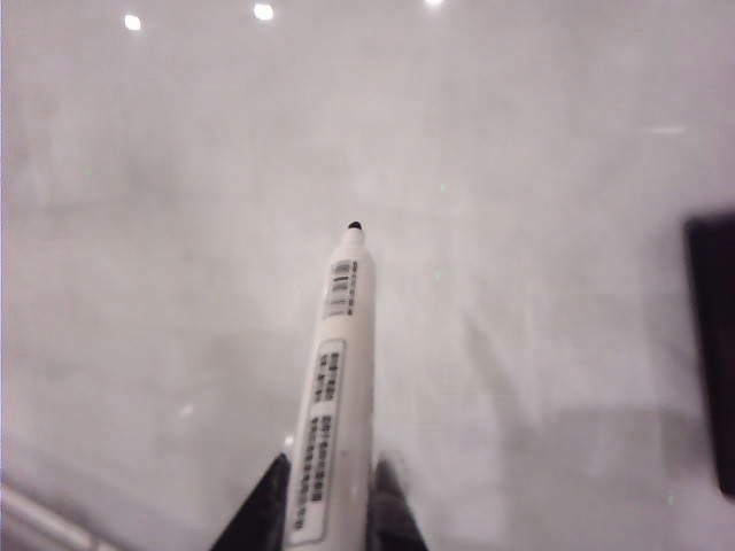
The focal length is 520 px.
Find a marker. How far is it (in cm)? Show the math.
Position in the image: (342, 367)
Edges: (306, 385), (373, 390)
Span in pixels = sqrt((373 - 306)^2 + (390 - 385)^2) = 67 px
Actual span: about 1.5 cm
Distance from the camera = focal length * actual span / span in pixels = 520 * 1.5 / 67 = 11.6 cm
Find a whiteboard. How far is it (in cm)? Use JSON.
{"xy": [517, 173], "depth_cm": 26.1}
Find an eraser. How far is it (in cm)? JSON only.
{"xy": [713, 343], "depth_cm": 21.6}
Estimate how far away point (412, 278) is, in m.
0.30
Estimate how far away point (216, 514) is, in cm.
44.4
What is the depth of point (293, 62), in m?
0.31
